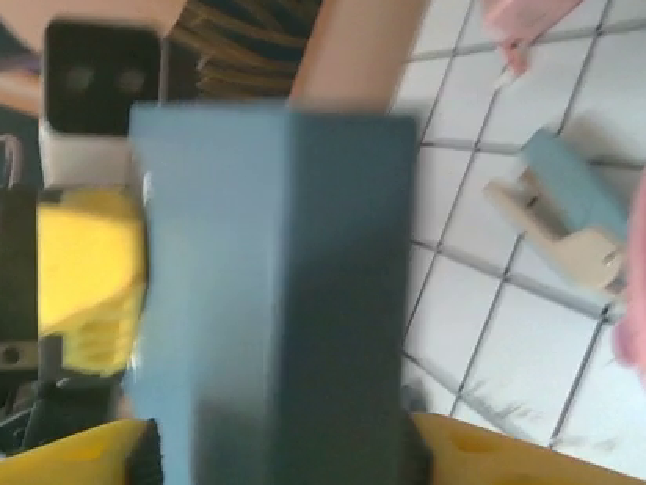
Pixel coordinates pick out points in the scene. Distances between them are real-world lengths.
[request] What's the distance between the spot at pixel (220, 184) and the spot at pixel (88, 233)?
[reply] Estimated: 7.4 centimetres.
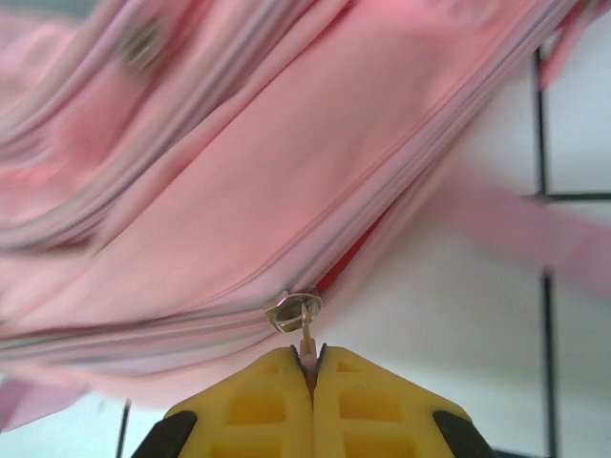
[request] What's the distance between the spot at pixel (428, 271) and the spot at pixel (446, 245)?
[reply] Estimated: 1.4 centimetres.
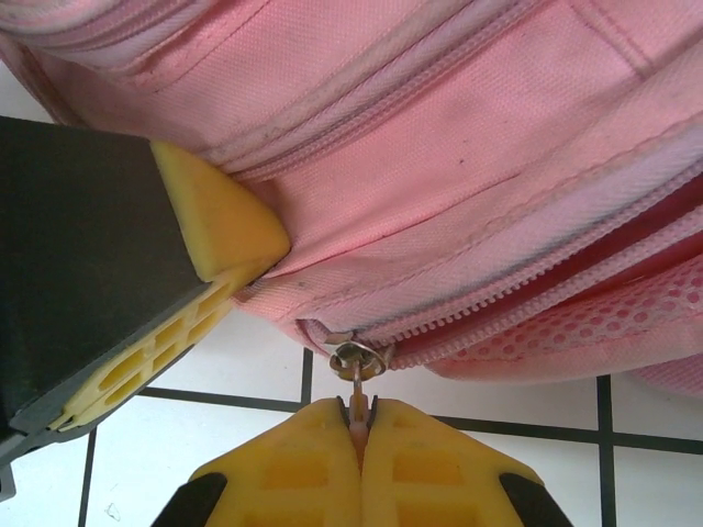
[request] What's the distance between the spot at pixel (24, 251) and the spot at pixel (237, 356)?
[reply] Estimated: 10.8 centimetres.
